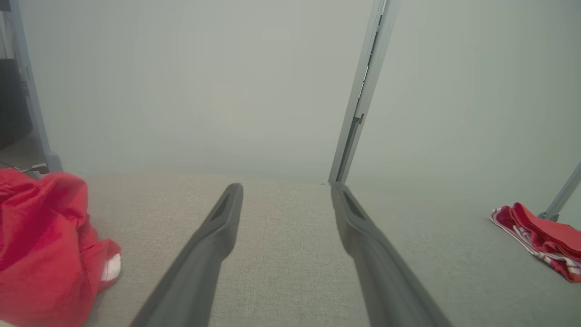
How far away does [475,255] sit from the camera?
340 mm

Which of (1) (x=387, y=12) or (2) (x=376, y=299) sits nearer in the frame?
(2) (x=376, y=299)

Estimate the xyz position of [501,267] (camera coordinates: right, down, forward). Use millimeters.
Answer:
(322, 142, 325)

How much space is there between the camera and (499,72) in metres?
0.677

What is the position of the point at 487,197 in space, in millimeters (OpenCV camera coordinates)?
(794, 92, 872)

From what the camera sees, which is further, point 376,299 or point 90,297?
point 90,297

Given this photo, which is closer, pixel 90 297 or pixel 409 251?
pixel 90 297

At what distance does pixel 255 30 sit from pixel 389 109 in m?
0.467

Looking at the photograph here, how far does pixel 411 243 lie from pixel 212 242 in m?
0.352

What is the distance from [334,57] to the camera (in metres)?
0.639

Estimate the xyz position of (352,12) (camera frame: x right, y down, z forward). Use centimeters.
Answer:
(16.7, -44.3, 59.3)

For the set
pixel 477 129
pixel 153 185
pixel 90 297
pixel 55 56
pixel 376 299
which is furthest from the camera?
pixel 477 129

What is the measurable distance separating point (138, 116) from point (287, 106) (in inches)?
17.91

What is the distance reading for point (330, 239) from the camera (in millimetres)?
319

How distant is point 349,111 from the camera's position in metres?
0.712

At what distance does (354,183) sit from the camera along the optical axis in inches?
32.49

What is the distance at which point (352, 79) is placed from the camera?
668 mm

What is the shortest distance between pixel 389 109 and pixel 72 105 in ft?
3.200

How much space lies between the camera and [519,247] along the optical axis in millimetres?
391

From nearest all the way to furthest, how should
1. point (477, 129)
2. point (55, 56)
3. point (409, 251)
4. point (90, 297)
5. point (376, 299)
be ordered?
point (376, 299) → point (90, 297) → point (409, 251) → point (55, 56) → point (477, 129)

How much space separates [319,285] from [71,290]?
0.218 metres

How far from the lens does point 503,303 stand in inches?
10.39

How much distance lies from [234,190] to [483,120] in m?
0.959
